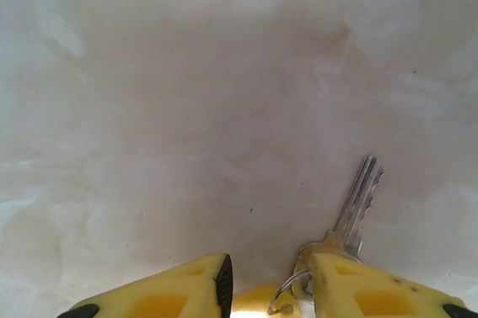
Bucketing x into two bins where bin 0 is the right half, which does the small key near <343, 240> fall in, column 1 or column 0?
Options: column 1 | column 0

column 0

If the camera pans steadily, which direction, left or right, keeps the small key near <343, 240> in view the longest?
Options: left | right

right

